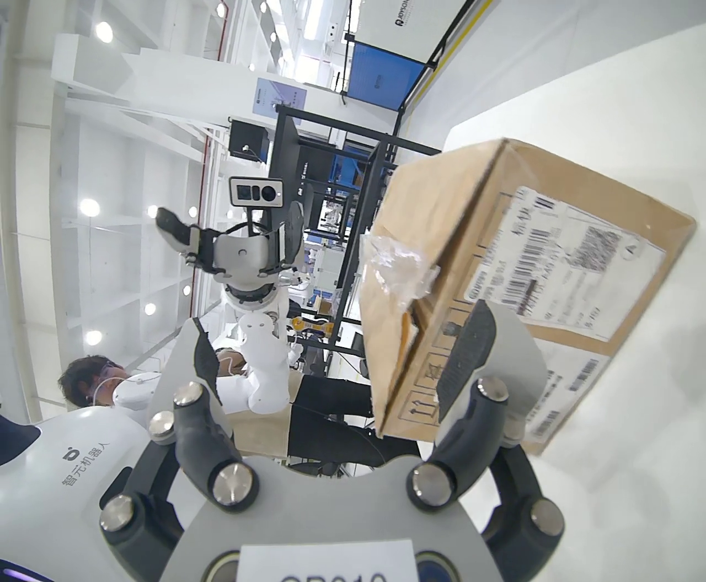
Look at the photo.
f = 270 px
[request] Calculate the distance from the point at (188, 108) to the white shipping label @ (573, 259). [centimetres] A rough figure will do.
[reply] About 421 cm
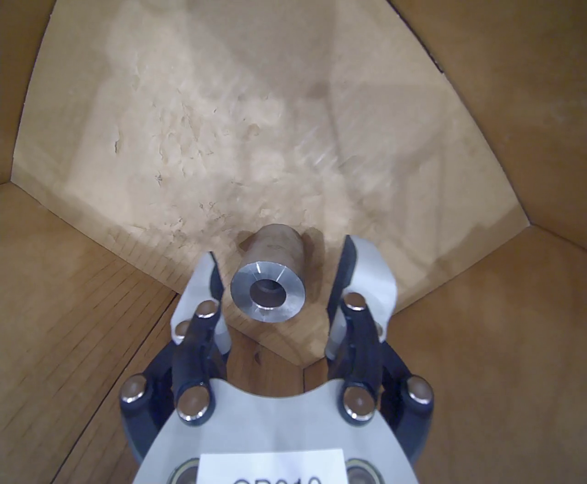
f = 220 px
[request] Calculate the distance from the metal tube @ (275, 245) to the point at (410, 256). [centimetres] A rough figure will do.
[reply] About 10 cm
